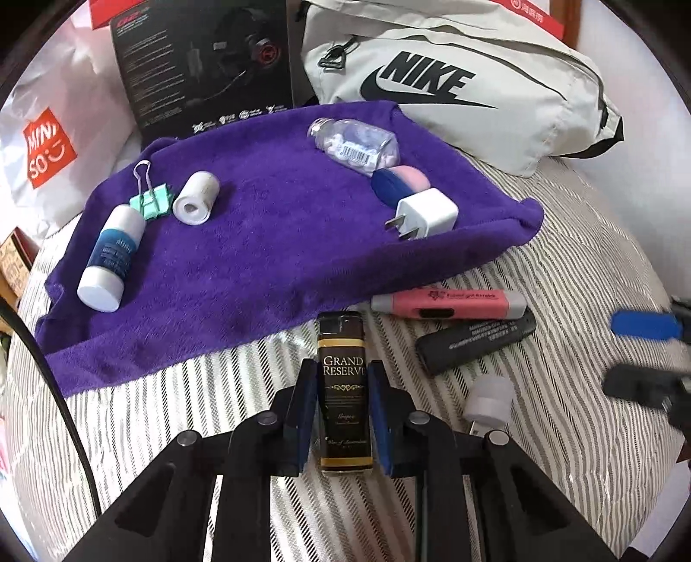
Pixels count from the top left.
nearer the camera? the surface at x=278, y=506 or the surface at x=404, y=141 the surface at x=278, y=506
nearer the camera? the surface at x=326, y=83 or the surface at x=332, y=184 the surface at x=332, y=184
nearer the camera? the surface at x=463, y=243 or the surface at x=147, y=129 the surface at x=463, y=243
